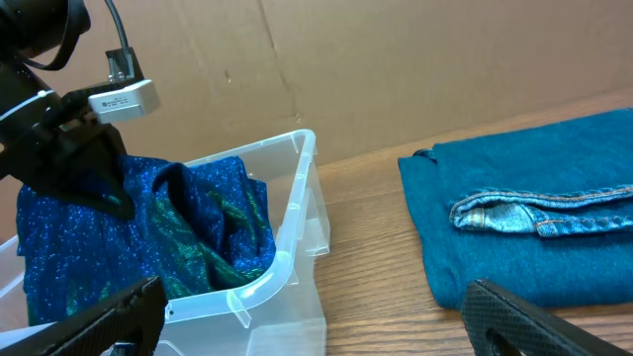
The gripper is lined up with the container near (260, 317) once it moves 33 millimetres left and 88 millimetres down.
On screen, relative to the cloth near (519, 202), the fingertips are lower.
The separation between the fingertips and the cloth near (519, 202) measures 255 millimetres.
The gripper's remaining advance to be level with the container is 69 millimetres.
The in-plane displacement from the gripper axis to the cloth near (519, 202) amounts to 178 millimetres right and 64 millimetres down.
